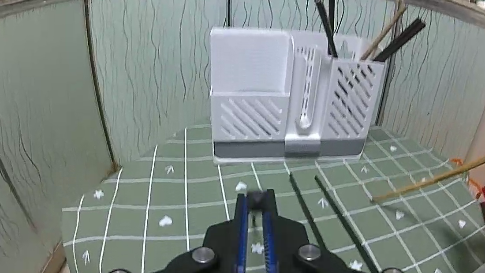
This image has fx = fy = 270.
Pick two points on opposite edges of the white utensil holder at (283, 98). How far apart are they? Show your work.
Physical size ~ 19.0 cm
Opposite edges: (297, 31), (297, 157)
Size in pixels = 157 - 31 = 126 px
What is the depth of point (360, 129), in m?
0.389
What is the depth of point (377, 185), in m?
0.361
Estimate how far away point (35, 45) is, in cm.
48.2
